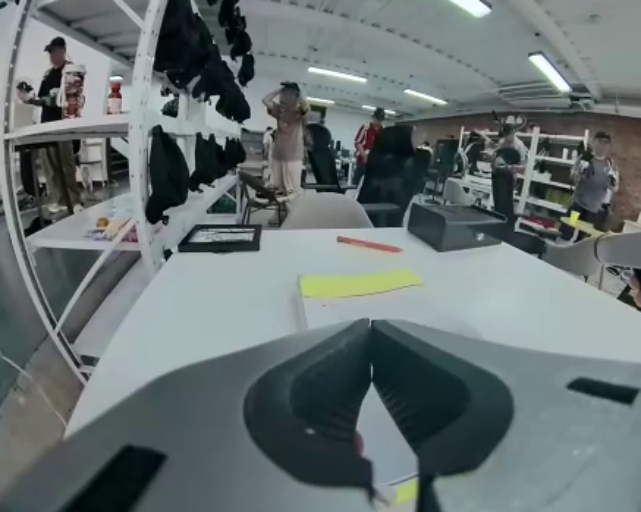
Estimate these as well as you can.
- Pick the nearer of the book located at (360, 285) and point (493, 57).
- the book located at (360, 285)
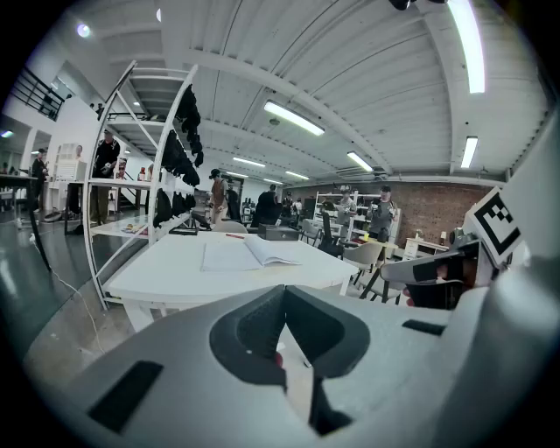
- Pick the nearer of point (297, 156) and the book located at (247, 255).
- the book located at (247, 255)
